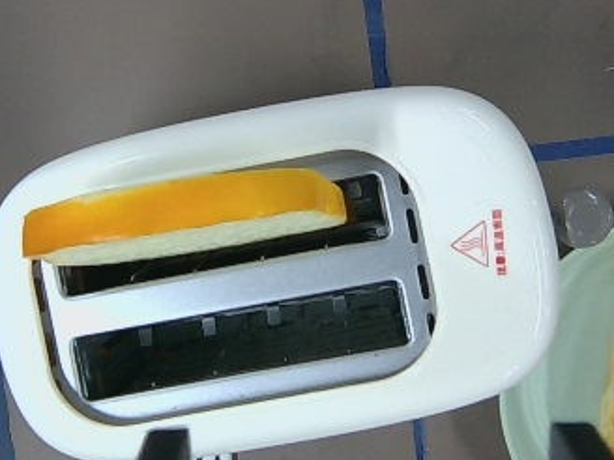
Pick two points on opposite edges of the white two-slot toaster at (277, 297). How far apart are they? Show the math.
Actual size ~ 12.6 cm
Endpoints: (242, 113), (304, 438)
Apparent size = sqrt((304 - 242)**2 + (438 - 113)**2) = 331 px
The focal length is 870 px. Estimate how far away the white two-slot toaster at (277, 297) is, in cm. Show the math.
Distance = focal length * actual size / apparent size = 870 * 12.6 / 331 = 33.1 cm
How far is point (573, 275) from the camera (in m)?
0.475
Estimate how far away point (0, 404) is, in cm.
50.5
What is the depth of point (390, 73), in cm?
48.2
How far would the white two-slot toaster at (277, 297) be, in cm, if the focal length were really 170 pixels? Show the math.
Distance = focal length * actual size / apparent size = 170 * 12.6 / 331 = 6.5 cm
